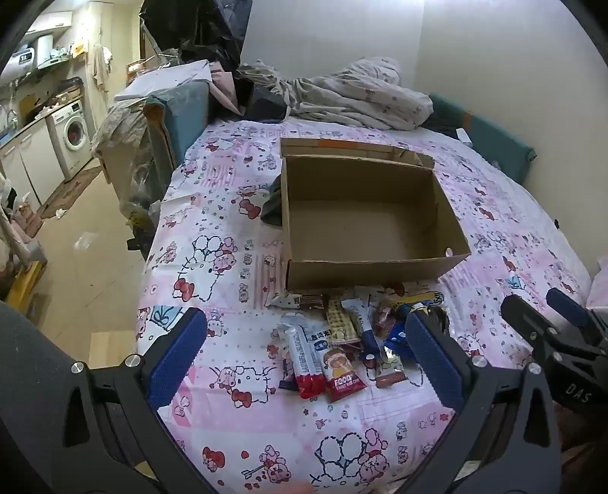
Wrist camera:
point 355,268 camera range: 28 centimetres
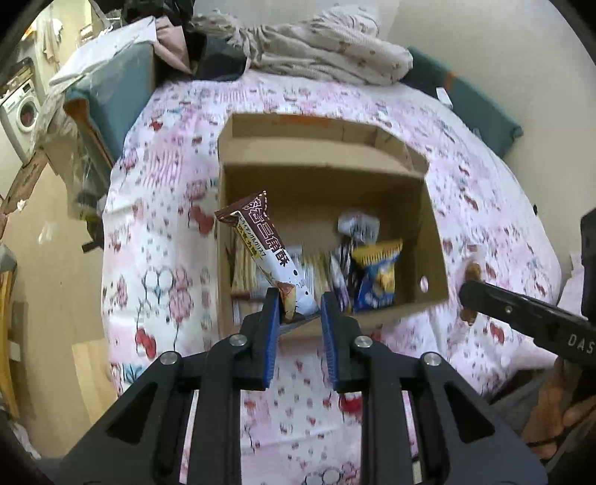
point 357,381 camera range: 6 centimetres
